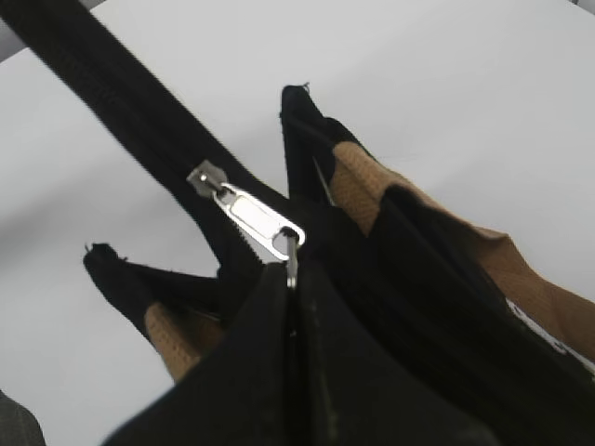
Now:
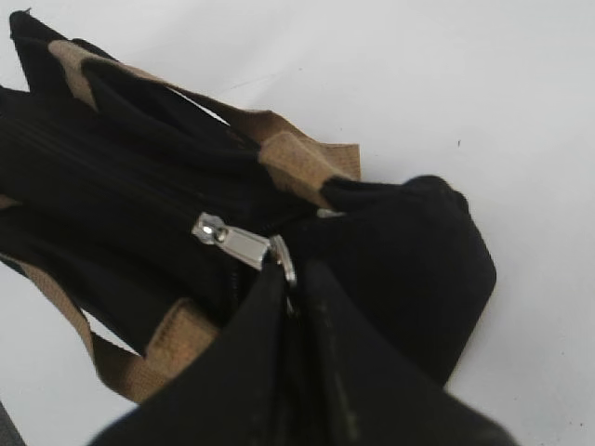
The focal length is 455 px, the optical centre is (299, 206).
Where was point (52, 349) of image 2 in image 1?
[106, 407]
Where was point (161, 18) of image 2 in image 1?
[290, 66]
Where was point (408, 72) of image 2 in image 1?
[572, 183]
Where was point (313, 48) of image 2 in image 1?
[459, 134]
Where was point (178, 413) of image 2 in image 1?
on the gripper
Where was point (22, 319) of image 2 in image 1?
[78, 361]
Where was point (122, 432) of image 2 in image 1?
on the gripper
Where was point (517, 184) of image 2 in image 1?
out of view
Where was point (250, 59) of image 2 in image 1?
[384, 129]
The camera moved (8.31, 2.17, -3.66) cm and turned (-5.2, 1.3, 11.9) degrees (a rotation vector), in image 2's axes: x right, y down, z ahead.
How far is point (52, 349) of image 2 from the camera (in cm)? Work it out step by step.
Same point in image 1: (106, 407)
Lens distortion: small
Without the rotation = (106, 407) rotated by (5.2, -1.3, -11.9) degrees = (142, 396)
Parallax in x = 142 − 52 = 90 px
Pixels from centre = 142 − 299 = -157 px
Depth = (focal length × move right − pixels from centre × move ahead) / parallax = (455 × 8.31 − (-157) × (-3.66)) / 90 = (3781.05 − 574.62) / 90 = 3206.43 / 90 = 35.6 cm
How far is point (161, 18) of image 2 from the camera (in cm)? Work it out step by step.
Same point in image 1: (290, 66)
Lens distortion: small
Without the rotation = (290, 66) rotated by (5.2, -1.3, -11.9) degrees = (245, 26)
Parallax in x = 245 − 161 = 84 px
Pixels from centre = 245 − 299 = -54 px
Depth = (focal length × move right − pixels from centre × move ahead) / parallax = (455 × 8.31 − (-54) × (-3.66)) / 84 = (3781.05 − 197.64) / 84 = 3583.41 / 84 = 42.7 cm
